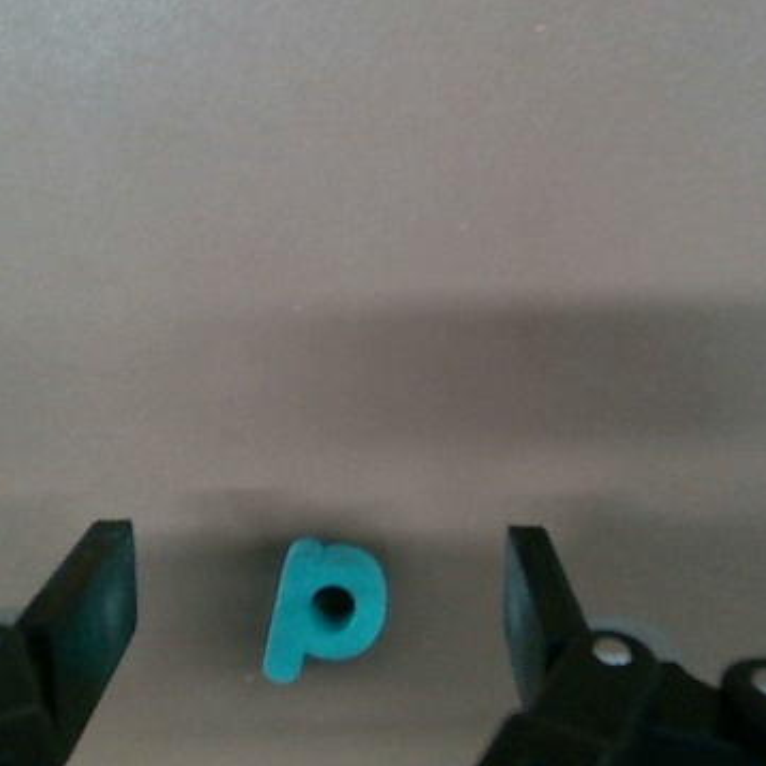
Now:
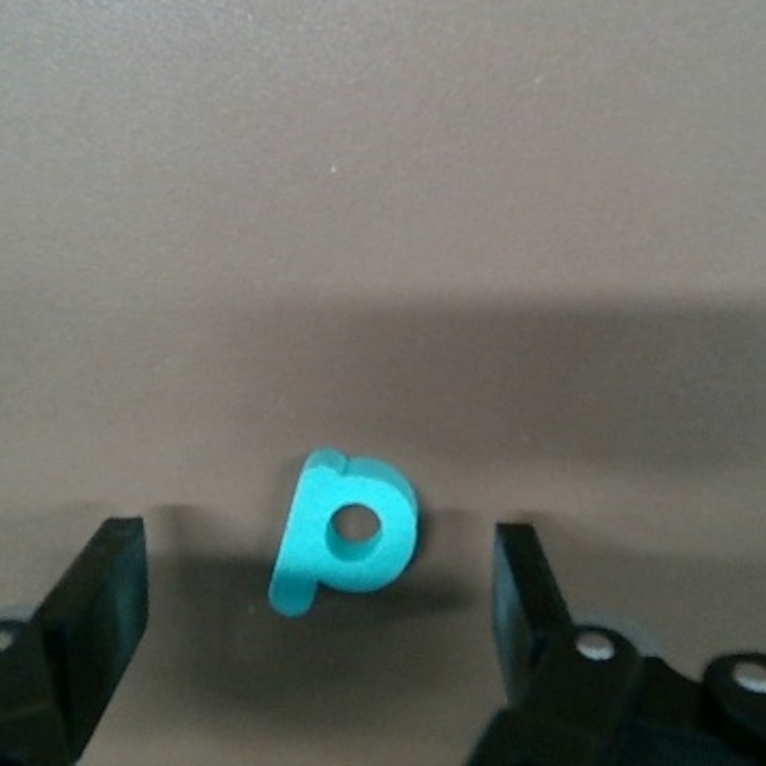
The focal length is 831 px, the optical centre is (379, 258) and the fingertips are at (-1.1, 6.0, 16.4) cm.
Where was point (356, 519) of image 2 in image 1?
[334, 598]
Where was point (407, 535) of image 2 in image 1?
[378, 609]
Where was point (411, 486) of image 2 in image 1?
[380, 559]
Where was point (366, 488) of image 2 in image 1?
[341, 572]
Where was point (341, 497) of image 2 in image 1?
[320, 580]
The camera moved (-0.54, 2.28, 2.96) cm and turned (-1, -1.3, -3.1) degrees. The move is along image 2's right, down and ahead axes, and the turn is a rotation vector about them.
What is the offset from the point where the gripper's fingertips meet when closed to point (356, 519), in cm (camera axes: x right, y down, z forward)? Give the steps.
In image 1: (334, 598)
Lens distortion: small
With the camera's turn undone = (334, 598) rotated by (1, 1.3, 3.1) degrees = (335, 578)
Parallax in y = 578 - 519 = 59 px
Pixels from centre = 578 - 258 = 320 px
Depth = (focal length * move down - pixels from centre * move ahead) / parallax = (831 * 2.28 - 320 * 2.96) / 59 = (1894.68 - 947.2) / 59 = 947.48 / 59 = 16.1 cm
Right of the camera = (x - centre x) * depth / focal length = (356 - 379) * 16.1 / 831 = -0.4 cm
Down from the camera = (y - centre y) * depth / focal length = (519 - 258) * 16.1 / 831 = 5.1 cm
Offset = (right, down, depth) - fingertips = (-0.4, 5.1, 16.1) - (-1.1, 6.0, 16.4) = (0.7, -0.9, -0.3) cm
Would closing now pinch that exact spot? yes
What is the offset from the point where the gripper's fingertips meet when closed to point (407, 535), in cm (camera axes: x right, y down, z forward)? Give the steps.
In image 1: (378, 609)
Lens distortion: small
With the camera's turn undone = (378, 609) rotated by (1, 1.3, 3.1) degrees = (378, 592)
Parallax in y = 592 - 535 = 57 px
Pixels from centre = 592 - 258 = 334 px
Depth = (focal length * move down - pixels from centre * move ahead) / parallax = (831 * 2.28 - 334 * 2.96) / 57 = (1894.68 - 988.64) / 57 = 906.04 / 57 = 15.9 cm
Right of the camera = (x - centre x) * depth / focal length = (407 - 379) * 15.9 / 831 = 0.5 cm
Down from the camera = (y - centre y) * depth / focal length = (535 - 258) * 15.9 / 831 = 5.3 cm
Offset = (right, down, depth) - fingertips = (0.5, 5.3, 15.9) - (-1.1, 6.0, 16.4) = (1.6, -0.7, -0.5) cm
Would closing now pinch that exact spot? yes
